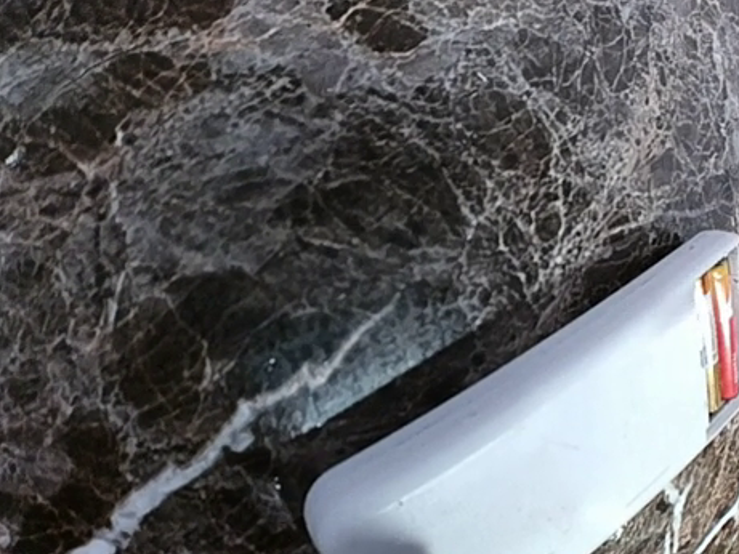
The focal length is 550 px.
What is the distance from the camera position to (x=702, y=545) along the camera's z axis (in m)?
0.172

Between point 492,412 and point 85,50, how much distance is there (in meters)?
0.093

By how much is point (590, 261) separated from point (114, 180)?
4.06 inches

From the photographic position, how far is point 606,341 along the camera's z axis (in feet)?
0.346

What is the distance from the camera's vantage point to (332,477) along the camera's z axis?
9.1cm

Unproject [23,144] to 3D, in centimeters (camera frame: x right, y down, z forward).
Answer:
(-5.4, -2.1, 7.3)

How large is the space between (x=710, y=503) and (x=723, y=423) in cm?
6.5

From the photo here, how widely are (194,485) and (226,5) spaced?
0.275 ft

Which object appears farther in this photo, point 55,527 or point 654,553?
point 654,553

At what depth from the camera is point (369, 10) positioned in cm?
9.4

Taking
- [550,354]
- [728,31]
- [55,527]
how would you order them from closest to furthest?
[55,527], [550,354], [728,31]

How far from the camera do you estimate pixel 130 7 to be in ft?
0.253

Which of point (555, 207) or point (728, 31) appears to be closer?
point (555, 207)

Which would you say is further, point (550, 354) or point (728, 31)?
point (728, 31)

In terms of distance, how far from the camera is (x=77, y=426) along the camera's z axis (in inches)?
3.16

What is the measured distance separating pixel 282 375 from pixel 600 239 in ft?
0.265

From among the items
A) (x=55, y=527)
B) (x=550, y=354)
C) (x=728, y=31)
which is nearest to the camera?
(x=55, y=527)

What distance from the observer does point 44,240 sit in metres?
0.076

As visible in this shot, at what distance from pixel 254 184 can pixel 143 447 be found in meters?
0.048

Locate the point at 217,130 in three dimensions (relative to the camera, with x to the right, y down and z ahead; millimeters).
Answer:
(-25, -24, 86)

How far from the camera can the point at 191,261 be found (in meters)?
0.086

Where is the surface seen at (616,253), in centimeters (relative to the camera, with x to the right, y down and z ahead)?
(6.1, -0.6, 12.7)

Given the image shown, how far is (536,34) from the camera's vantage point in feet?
0.364
